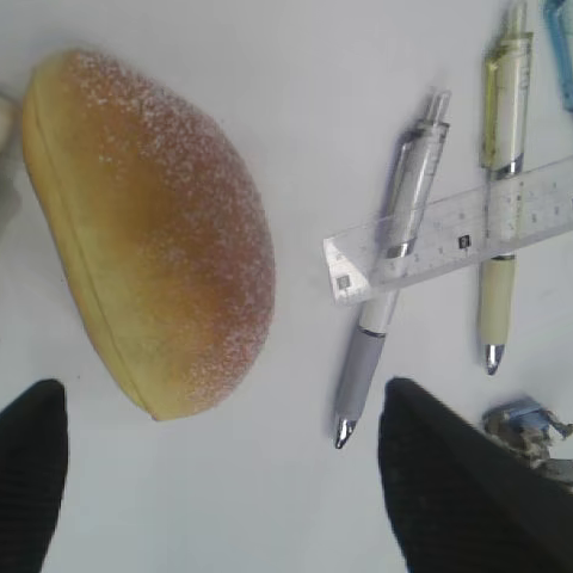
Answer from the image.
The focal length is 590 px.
[request] from the fingertips, is the bread at [148, 196] under 100mm away
A. Yes
B. No
[reply] A
